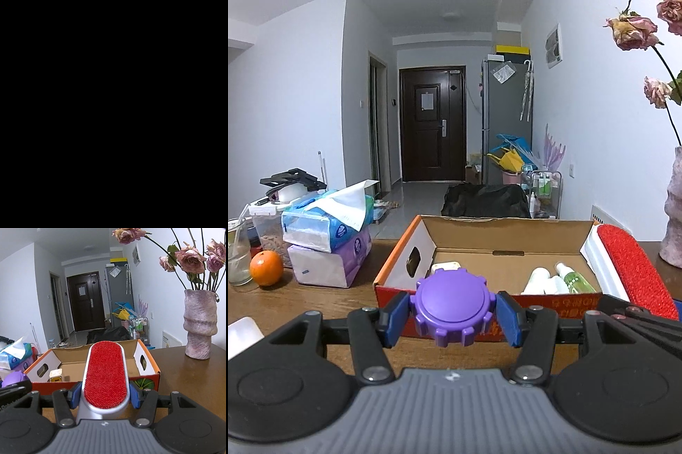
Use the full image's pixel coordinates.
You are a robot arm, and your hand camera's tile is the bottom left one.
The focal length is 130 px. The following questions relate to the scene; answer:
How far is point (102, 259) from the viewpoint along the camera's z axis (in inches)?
153.38

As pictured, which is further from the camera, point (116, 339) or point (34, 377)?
point (116, 339)

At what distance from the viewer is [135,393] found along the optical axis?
0.337ft

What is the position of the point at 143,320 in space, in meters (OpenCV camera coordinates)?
(0.456, -0.303, 1.867)

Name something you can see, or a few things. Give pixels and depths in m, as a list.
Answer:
- small cream tub (56,375): 0.332 m
- red-faced lint brush (106,376): 0.133 m

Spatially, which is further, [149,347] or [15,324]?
[15,324]

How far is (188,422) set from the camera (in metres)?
0.047

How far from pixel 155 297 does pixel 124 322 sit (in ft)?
3.753

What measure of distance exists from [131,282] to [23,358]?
9.243 ft

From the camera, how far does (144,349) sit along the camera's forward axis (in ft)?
1.171

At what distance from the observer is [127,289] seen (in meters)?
2.766

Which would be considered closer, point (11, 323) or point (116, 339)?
point (116, 339)

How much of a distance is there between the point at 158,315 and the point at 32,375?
1.488m

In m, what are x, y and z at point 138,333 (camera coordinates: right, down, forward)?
(0.382, -0.117, 1.938)

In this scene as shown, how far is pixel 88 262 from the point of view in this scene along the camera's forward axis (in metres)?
3.943

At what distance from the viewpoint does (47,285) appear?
2759 mm

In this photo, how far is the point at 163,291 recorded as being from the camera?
1.222 metres

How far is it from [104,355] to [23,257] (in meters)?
3.257
